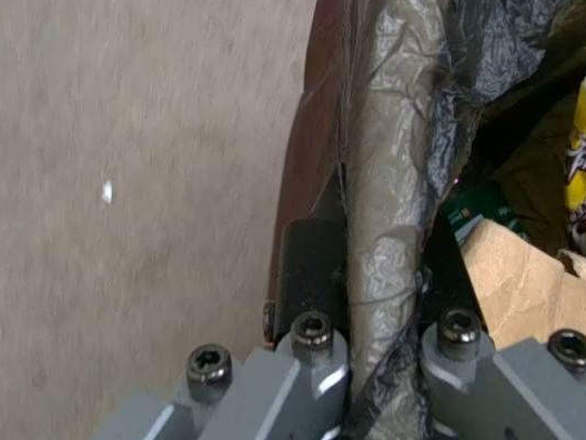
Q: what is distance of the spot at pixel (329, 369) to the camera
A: 9.8 cm
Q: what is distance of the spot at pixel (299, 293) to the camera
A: 11.4 cm
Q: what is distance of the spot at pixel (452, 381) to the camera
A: 9.5 cm
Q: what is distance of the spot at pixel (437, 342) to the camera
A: 10.1 cm
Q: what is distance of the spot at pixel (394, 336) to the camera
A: 10.2 cm
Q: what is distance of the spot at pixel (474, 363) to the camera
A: 9.7 cm
